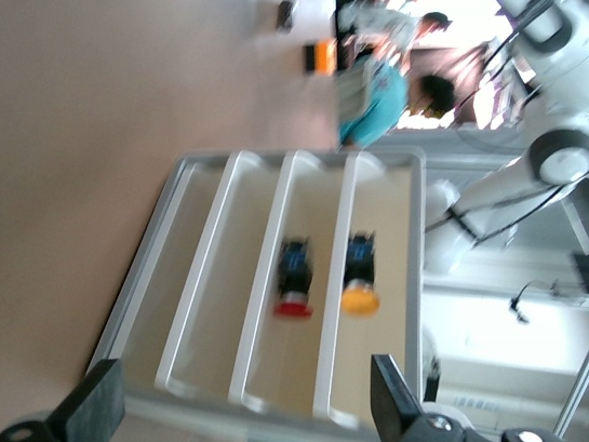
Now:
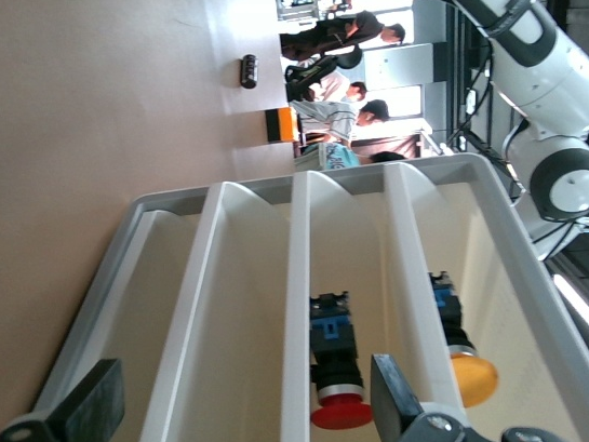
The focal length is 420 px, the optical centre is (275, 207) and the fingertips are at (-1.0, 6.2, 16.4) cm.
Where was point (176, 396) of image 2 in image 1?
[196, 292]
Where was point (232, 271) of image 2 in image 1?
[241, 214]
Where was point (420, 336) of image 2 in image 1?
[330, 276]
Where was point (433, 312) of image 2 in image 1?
[342, 263]
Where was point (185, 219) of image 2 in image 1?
[213, 175]
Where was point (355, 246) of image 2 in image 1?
[325, 204]
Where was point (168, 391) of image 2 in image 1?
[191, 290]
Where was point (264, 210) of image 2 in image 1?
[266, 172]
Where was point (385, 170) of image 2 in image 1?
[347, 158]
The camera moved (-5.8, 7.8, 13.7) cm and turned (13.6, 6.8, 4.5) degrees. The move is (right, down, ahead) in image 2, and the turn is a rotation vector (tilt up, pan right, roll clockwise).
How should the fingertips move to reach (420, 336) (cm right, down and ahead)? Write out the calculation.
Same point in image 1: (330, 276)
Lens distortion: small
Without the rotation = (330, 276) rotated by (-13.6, -6.8, -4.5) degrees = (291, 380)
Shift in x = 291 - 420 = -129 px
Pixels from centre = 291 - 275 = 16 px
Depth = (focal length · move right - pixels from centre · move ahead) / shift = (420 · (-5.8) - 16 · 13.7) / (-129) = (-2436 - 219.2) / (-129) = -2655.2 / (-129) = 20.6 cm
Right of the camera = (x - centre x) · depth / focal length = (420 - 275) · 20.6 / 420 = 7.1 cm
Down from the camera = (y - centre y) · depth / focal length = (336 - 207) · 20.6 / 420 = 6.3 cm
Offset = (right, down, depth) - fingertips = (7.1, 6.3, 20.6) - (-1.0, 6.2, 16.4) = (8.1, 0.1, 4.2) cm
Between the fingers? no
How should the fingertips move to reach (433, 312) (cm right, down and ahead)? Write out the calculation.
Same point in image 1: (342, 263)
Lens distortion: small
Without the rotation = (342, 263) rotated by (-13.6, -6.8, -4.5) degrees = (302, 365)
Shift in x = 302 - 433 = -131 px
Pixels from centre = 302 - 275 = 27 px
Depth = (focal length · move right - pixels from centre · move ahead) / shift = (420 · (-5.8) - 27 · 13.7) / (-131) = (-2436 - 369.9) / (-131) = -2805.9 / (-131) = 21.4 cm
Right of the camera = (x - centre x) · depth / focal length = (433 - 275) · 21.4 / 420 = 8.1 cm
Down from the camera = (y - centre y) · depth / focal length = (312 - 207) · 21.4 / 420 = 5.3 cm
Offset = (right, down, depth) - fingertips = (8.1, 5.3, 21.4) - (-1.0, 6.2, 16.4) = (9.1, -0.9, 5.0) cm
Between the fingers? no
